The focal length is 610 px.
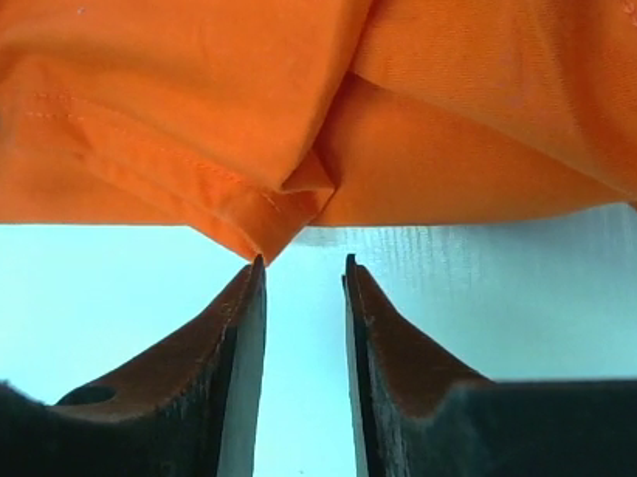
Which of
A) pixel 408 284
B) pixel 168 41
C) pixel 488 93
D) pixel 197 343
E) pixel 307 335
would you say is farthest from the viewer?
pixel 307 335

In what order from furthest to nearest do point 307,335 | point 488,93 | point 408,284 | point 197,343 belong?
point 307,335
point 408,284
point 488,93
point 197,343

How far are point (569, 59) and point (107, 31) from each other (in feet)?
0.42

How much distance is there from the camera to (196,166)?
187 mm

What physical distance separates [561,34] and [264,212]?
0.10m

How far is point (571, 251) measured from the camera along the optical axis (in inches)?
6.42

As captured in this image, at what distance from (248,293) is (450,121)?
6.5 cm

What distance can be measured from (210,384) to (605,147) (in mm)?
85

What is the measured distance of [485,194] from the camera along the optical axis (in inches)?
5.87

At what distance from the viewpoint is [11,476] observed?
0.04 meters

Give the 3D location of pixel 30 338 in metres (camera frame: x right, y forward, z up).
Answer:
(-0.143, 0.303, -0.049)

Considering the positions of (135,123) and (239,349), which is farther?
(135,123)

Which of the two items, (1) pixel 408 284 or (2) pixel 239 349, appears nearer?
(2) pixel 239 349

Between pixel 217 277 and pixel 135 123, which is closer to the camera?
pixel 135 123

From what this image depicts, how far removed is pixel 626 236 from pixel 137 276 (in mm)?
181

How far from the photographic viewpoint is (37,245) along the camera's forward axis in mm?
271

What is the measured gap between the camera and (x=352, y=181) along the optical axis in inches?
6.56

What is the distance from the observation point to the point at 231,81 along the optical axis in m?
0.16

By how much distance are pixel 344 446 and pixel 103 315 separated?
0.12m

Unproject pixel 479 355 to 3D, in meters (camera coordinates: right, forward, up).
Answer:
(0.050, 0.189, -0.036)

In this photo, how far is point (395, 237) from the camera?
7.35 inches

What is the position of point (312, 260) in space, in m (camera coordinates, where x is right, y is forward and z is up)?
(-0.002, 0.205, -0.007)

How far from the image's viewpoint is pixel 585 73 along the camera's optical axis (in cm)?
11.3
